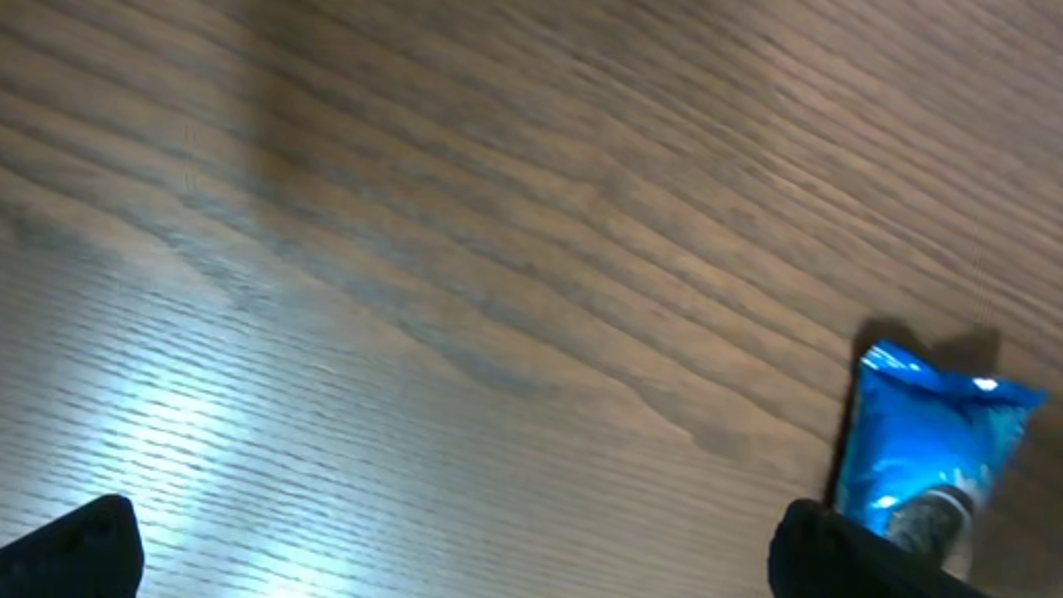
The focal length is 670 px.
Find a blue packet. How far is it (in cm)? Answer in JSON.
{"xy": [936, 428], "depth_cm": 22.5}
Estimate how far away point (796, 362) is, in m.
0.23
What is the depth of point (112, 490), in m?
0.20
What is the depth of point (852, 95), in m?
0.22
